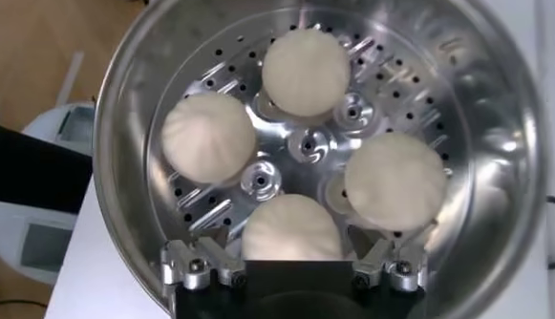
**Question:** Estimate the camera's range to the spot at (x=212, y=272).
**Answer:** The distance from the camera to the spot at (x=212, y=272) is 14.8 centimetres.

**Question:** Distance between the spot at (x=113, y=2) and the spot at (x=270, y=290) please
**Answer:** distance from the spot at (x=113, y=2) to the spot at (x=270, y=290) is roughly 165.5 centimetres

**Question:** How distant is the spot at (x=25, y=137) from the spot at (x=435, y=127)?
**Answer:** The direct distance between the spot at (x=435, y=127) and the spot at (x=25, y=137) works out to 87.4 centimetres.

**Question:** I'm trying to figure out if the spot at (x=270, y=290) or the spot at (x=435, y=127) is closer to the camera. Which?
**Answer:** Comparing how far the spot at (x=270, y=290) and the spot at (x=435, y=127) are from the camera, the nearer is the spot at (x=270, y=290).

